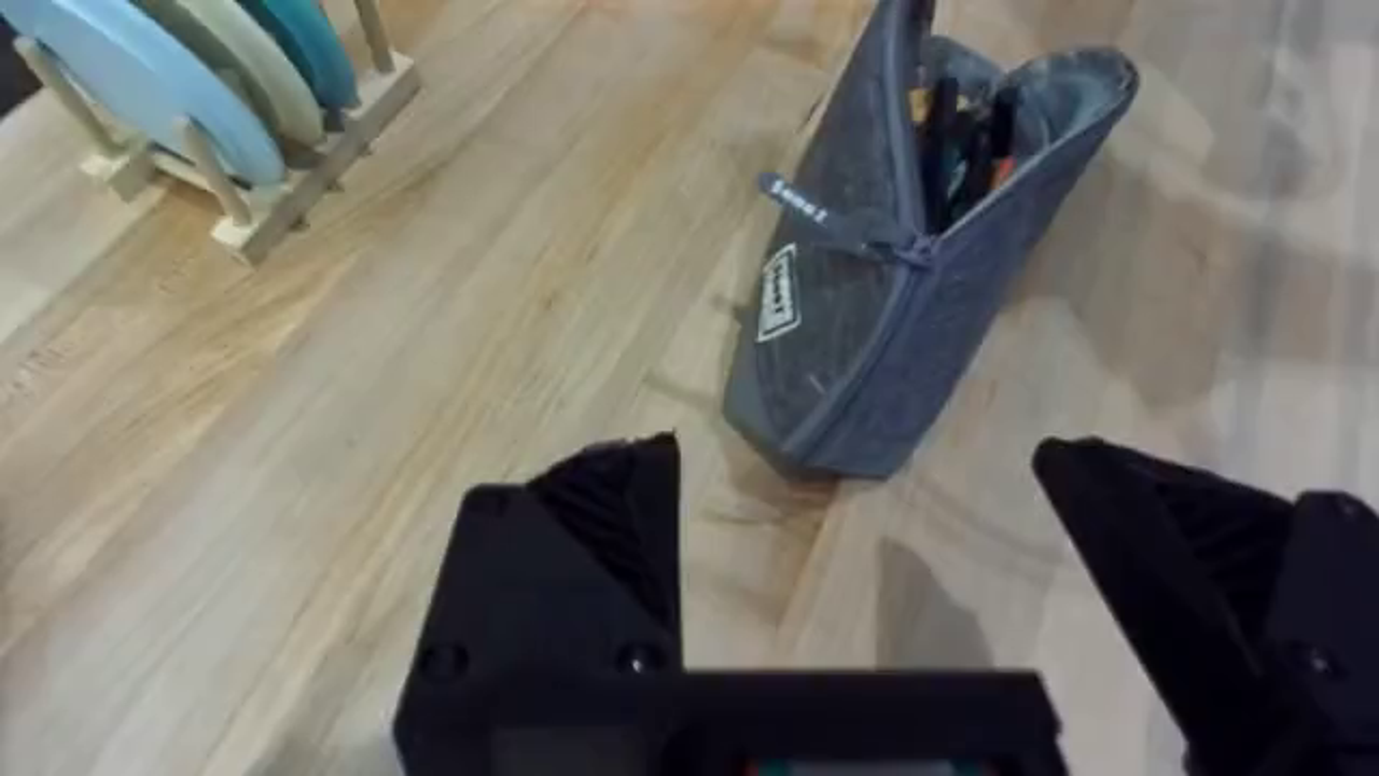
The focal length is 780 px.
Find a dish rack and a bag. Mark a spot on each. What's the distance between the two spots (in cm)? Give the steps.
Dish rack: at (266, 208), depth ≈ 33.0 cm
Bag: at (878, 300), depth ≈ 26.2 cm
Difference across the image ≈ 24.5 cm
Depth difference = 33.0 - 26.2 = 6.8 cm
Straight-line distance = sqrt(difference across the image^2 + depth difference^2) = sqrt(24.5^2 + 6.8^2) = 25.4 cm
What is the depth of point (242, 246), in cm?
32.3
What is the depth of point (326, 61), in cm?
30.9
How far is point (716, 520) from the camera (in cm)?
30.8
